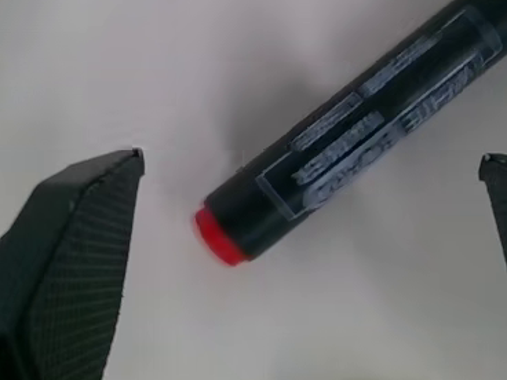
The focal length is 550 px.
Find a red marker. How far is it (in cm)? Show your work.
Pixel: (401, 114)
Edges: (395, 47), (442, 106)
Size in pixels = √((442 − 395)² + (106 − 47)²) = 75 px
Physical size ≈ 1.7 cm
Distance from the camera = focal length × physical size ÷ size in pixels = 550 × 1.7 ÷ 75 = 12.5 cm
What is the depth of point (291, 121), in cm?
13.8
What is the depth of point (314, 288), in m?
0.129
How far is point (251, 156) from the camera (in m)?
0.137
